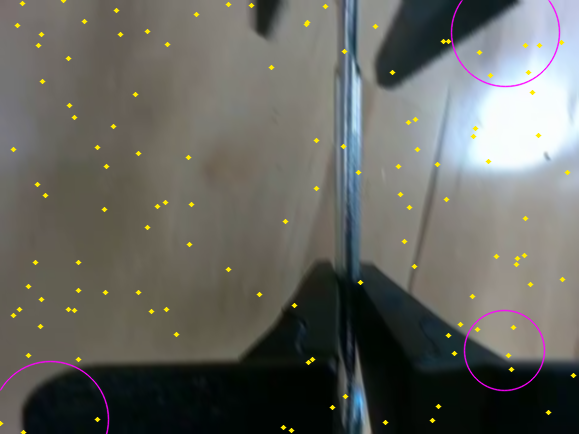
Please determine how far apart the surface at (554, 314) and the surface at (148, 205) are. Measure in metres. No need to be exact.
~0.19 metres
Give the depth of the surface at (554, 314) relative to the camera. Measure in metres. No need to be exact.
~0.18 metres
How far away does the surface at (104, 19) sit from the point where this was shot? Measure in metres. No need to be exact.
~0.10 metres
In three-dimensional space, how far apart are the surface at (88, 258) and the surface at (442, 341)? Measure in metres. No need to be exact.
~0.08 metres
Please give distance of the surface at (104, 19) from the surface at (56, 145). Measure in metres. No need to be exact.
~0.03 metres
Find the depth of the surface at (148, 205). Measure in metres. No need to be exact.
~0.10 metres
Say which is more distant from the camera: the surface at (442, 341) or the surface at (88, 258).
The surface at (88, 258)
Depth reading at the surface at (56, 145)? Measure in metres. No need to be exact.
~0.09 metres
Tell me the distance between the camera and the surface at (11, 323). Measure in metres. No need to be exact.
~0.09 metres
